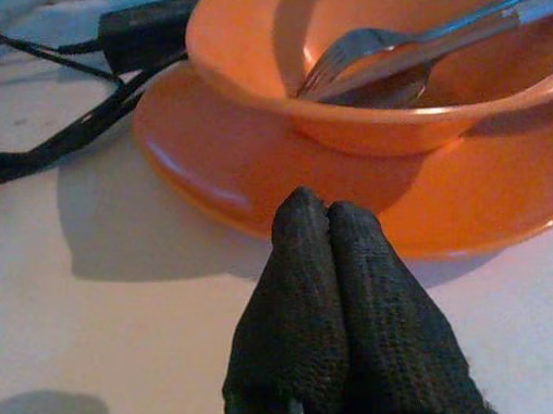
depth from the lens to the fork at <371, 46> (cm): 22.0
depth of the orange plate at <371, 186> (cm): 19.9
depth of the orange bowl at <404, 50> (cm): 21.0
